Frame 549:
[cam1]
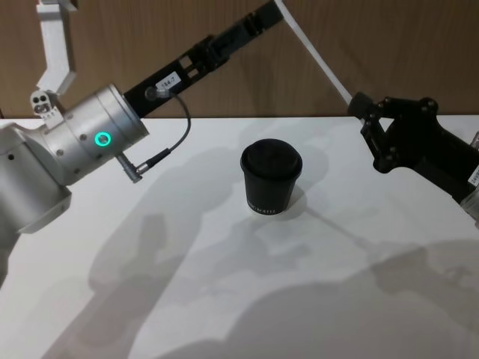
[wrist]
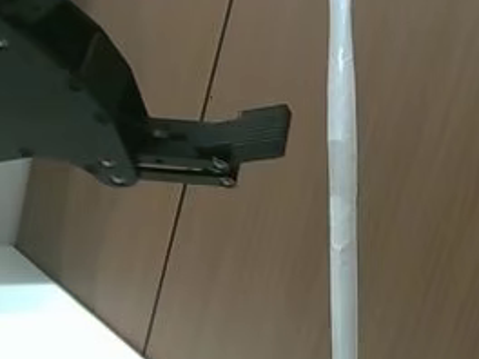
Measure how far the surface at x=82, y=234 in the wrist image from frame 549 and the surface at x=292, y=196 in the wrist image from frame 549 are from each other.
15.0 in.

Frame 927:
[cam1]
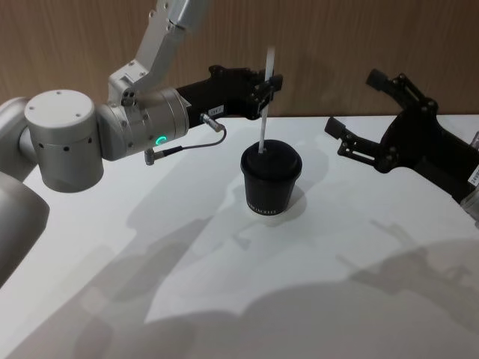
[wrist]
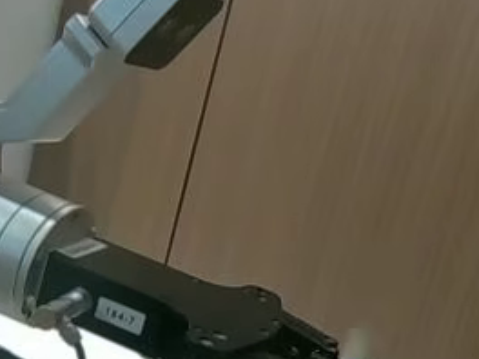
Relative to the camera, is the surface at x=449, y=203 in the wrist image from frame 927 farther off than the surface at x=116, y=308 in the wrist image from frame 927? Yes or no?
Yes.

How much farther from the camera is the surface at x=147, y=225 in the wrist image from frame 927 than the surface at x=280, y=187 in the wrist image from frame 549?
6.2 in.

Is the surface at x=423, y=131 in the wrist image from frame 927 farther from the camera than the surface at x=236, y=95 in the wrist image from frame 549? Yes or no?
No.

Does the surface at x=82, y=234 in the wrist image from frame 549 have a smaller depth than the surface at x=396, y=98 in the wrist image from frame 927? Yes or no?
No.

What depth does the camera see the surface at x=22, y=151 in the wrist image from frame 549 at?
10.9 in.

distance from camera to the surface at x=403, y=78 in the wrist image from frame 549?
22.5 in.

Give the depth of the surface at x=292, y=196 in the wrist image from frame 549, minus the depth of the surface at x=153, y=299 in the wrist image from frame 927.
14.6 in.

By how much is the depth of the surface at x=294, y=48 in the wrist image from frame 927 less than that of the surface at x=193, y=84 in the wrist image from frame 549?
4.5 in.

